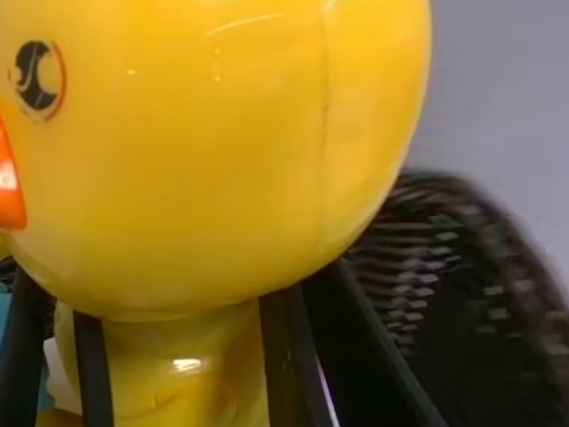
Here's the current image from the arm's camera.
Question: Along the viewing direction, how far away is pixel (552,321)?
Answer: 231 millimeters

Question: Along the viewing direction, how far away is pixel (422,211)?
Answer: 269 millimeters

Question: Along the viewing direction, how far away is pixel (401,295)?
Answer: 288 millimeters

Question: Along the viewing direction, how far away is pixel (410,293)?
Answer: 286 millimeters

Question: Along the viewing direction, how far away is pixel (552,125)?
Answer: 284 millimeters

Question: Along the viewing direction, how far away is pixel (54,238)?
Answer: 102 millimeters

